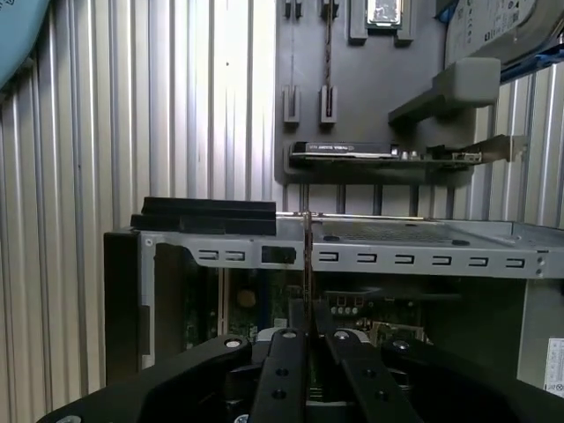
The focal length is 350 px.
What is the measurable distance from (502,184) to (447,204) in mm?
63

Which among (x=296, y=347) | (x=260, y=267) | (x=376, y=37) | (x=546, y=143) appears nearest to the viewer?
(x=296, y=347)

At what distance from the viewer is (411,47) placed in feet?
1.14

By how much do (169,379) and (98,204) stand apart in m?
0.33

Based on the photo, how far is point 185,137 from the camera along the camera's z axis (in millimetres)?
358

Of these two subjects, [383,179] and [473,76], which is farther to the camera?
[383,179]

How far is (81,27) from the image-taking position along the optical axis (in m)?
0.35

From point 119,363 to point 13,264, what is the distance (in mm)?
254

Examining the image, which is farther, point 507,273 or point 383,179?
point 383,179

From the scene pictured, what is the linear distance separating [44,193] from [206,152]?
0.580ft

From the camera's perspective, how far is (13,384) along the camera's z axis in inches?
15.13

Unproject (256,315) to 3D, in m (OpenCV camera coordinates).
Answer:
(-0.028, 0.105, 0.365)

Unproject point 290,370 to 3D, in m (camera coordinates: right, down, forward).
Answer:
(0.002, 0.040, 0.090)

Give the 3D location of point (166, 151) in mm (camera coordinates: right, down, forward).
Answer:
(-120, -67, 359)

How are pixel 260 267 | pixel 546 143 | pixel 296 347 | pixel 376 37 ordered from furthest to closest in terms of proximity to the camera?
1. pixel 546 143
2. pixel 376 37
3. pixel 260 267
4. pixel 296 347

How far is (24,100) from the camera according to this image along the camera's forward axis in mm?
352

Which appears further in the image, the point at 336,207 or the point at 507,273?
the point at 336,207

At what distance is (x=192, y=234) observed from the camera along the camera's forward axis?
20.7 cm

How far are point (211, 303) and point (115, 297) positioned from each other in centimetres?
16.3

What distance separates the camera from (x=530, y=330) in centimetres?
22.3

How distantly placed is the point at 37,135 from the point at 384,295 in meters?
0.37

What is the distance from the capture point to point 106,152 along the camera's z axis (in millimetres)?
358

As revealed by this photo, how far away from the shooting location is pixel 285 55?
0.35 metres
